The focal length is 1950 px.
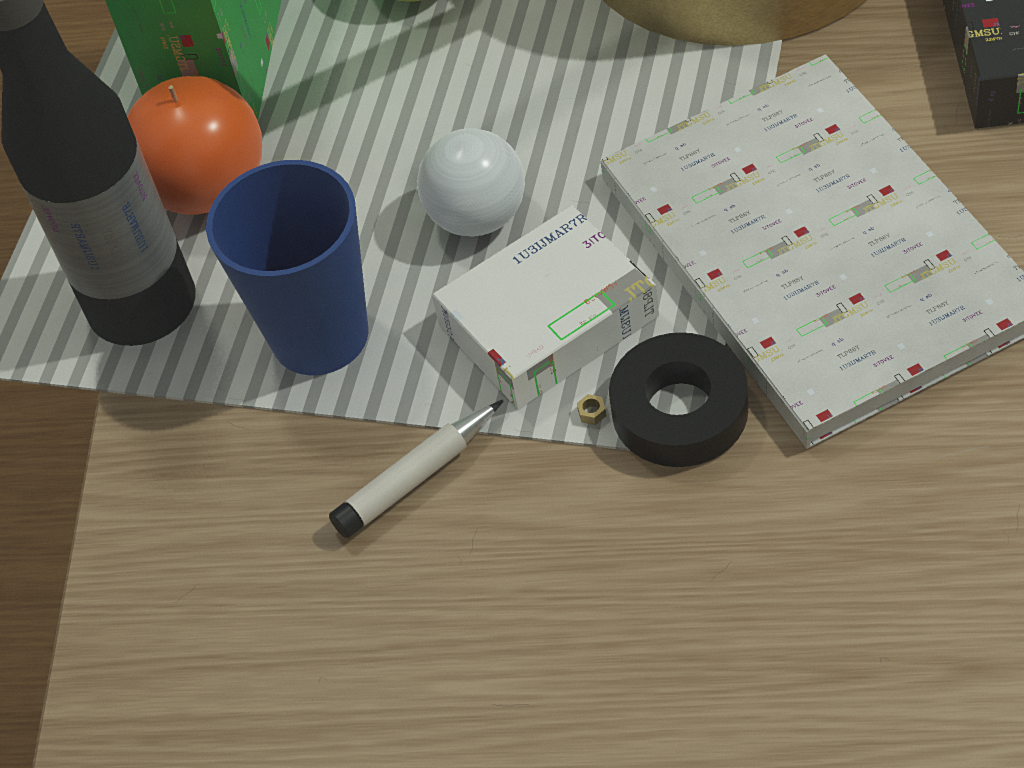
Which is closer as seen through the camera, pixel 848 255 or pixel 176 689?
pixel 176 689

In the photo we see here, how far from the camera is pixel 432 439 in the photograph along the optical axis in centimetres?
95.1

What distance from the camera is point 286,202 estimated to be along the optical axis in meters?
0.977

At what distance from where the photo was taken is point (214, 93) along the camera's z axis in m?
1.038

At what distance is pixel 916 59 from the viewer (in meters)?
1.082

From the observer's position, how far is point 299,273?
0.920m

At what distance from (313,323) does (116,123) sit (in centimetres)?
13.4

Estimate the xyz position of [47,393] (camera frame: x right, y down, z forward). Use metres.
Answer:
(-0.489, 0.010, 2.051)

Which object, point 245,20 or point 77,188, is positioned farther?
point 245,20

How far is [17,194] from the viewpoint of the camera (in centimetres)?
222.6

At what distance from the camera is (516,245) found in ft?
3.284

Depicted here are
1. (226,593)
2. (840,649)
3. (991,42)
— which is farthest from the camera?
(991,42)

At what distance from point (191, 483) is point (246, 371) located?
2.75 inches

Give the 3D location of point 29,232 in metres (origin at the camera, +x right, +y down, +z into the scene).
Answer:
(-0.269, -0.084, 1.084)

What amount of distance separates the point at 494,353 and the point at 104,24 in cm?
155.4

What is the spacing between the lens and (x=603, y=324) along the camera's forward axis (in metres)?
0.970

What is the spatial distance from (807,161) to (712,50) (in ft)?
0.372
